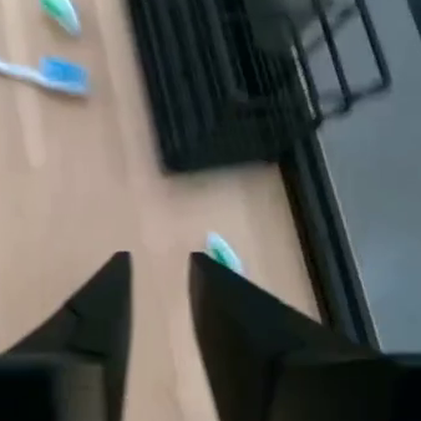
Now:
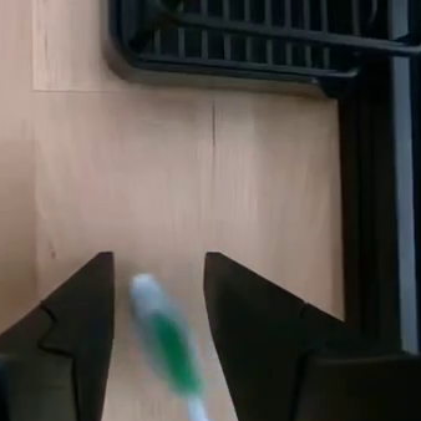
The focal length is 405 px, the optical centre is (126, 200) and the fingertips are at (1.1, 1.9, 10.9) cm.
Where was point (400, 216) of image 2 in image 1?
[315, 220]
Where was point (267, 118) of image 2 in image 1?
[244, 178]
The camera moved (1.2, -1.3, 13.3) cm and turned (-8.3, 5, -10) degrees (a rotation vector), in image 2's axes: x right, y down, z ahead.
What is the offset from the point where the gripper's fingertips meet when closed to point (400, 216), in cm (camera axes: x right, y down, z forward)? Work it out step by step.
Same point in image 1: (315, 220)
Lens distortion: small
With the camera's turn undone = (315, 220) rotated by (8.3, -5, 10) degrees = (272, 190)
Parallax in x = 272 − 400 = -128 px
Pixels from centre = 272 − 126 = 146 px
Depth = (focal length × move right − pixels from centre × move ahead) ÷ parallax = (405 × 1.2 − 146 × 13.3) ÷ (-128) = (486 − 1941.8) ÷ (-128) = -1455.8 ÷ (-128) = 11.4 cm
Right of the camera = (x − centre x) × depth ÷ focal length = (400 − 126) × 11.4 ÷ 405 = 7.7 cm
Down from the camera = (y − centre y) × depth ÷ focal length = (216 − 200) × 11.4 ÷ 405 = 0.5 cm
From the fingertips = (right, down, depth) − fingertips = (7.7, 0.5, 11.4) − (1.1, 1.9, 10.9) = (6.6, -1.4, 0.5) cm
Between the fingers? no
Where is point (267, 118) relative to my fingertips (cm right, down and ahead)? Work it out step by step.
Same point in image 1: (244, 178)
Lens distortion: small
With the camera's turn undone = (244, 178) rotated by (8.3, -5, 10) degrees = (215, 138)
Parallax in x = 215 − 267 = -52 px
Pixels from centre = 215 − 126 = 89 px
Depth = (focal length × move right − pixels from centre × move ahead) ÷ parallax = (405 × 1.2 − 89 × 13.3) ÷ (-52) = (486 − 1183.7) ÷ (-52) = -697.7 ÷ (-52) = 13.4 cm
Right of the camera = (x − centre x) × depth ÷ focal length = (267 − 126) × 13.4 ÷ 405 = 4.7 cm
Down from the camera = (y − centre y) × depth ÷ focal length = (118 − 200) × 13.4 ÷ 405 = -2.7 cm
From the fingertips = (right, down, depth) − fingertips = (4.7, -2.7, 13.4) − (1.1, 1.9, 10.9) = (3.6, -4.6, 2.5) cm
Between the fingers? no
